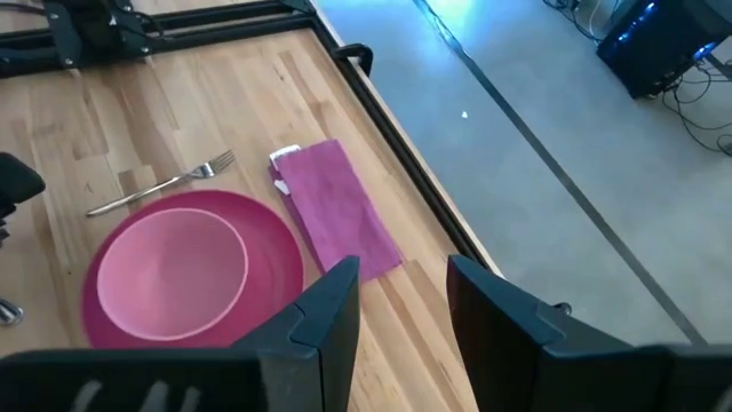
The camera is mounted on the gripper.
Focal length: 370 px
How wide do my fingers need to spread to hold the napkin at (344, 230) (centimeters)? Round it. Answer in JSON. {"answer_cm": 12}
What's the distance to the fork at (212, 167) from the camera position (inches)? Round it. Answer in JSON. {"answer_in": 22}
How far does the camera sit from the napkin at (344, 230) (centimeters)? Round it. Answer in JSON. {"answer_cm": 56}
